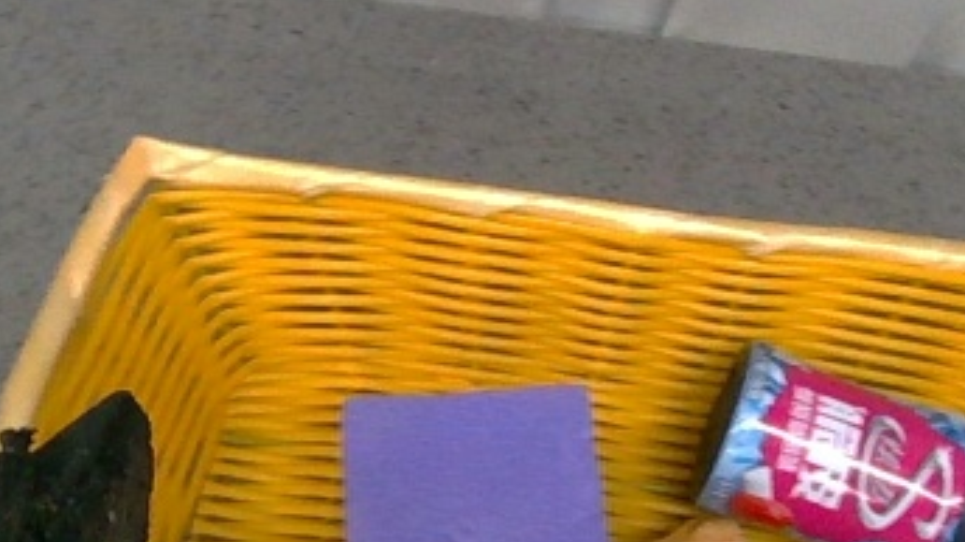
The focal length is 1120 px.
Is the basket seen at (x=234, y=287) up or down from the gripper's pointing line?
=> Down.
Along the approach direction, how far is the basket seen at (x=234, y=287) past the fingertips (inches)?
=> Approximately 7.4 inches.
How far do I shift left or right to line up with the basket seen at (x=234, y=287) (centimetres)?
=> 8.6 centimetres left.
